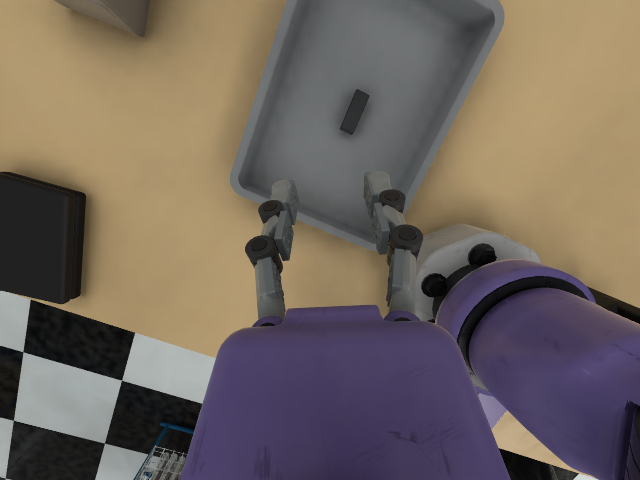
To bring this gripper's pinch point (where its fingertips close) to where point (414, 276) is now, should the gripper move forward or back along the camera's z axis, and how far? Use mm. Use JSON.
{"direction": "back", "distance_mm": 43}

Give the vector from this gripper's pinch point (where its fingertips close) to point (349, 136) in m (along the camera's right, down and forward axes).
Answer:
(0.024, -0.082, 0.098)

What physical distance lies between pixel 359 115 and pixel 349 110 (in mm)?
11

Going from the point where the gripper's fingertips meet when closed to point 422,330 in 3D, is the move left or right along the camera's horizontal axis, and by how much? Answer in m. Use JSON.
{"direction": "right", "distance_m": 0.019}

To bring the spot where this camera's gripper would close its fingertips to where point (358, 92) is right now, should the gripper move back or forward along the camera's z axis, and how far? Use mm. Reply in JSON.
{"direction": "forward", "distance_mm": 79}

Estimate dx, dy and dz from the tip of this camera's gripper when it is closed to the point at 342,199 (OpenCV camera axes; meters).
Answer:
(0.018, -0.021, 0.113)

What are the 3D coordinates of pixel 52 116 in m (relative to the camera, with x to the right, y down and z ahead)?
(-0.258, -0.119, 0.217)

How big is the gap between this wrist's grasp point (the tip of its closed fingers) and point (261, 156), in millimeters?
134

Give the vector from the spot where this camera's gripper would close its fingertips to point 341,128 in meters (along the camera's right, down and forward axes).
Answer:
(0.015, -0.086, 0.089)

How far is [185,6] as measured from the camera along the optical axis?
19.9 centimetres

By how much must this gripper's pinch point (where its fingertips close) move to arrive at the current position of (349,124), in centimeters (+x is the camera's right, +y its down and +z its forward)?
(2.2, -8.8, 8.6)

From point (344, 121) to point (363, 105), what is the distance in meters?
0.022

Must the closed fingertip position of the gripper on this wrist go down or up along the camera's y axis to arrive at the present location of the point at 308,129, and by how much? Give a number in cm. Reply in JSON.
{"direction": "up", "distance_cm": 8.8}

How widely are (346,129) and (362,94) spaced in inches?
1.30

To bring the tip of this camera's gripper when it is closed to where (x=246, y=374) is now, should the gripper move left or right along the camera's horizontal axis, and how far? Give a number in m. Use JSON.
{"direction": "left", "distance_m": 0.023}

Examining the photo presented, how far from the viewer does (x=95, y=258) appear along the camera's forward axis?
253 mm

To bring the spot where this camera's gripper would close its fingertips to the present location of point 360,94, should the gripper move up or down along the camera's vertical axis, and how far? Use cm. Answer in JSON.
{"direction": "up", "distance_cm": 11.3}

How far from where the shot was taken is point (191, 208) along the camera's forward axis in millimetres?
243

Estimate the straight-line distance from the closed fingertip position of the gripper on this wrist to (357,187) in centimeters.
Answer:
12.1

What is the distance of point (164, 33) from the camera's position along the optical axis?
20.3 centimetres
